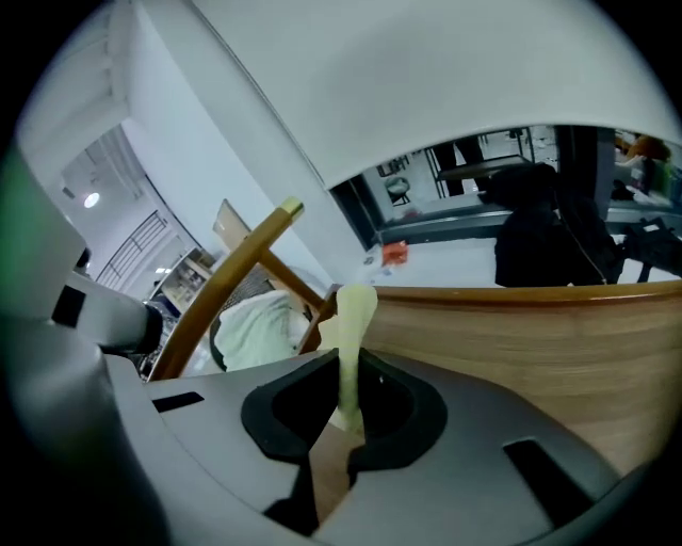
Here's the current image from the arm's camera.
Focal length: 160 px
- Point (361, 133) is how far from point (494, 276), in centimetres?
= 54.5
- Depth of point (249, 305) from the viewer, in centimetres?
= 63.2
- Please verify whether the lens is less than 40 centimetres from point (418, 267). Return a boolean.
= False
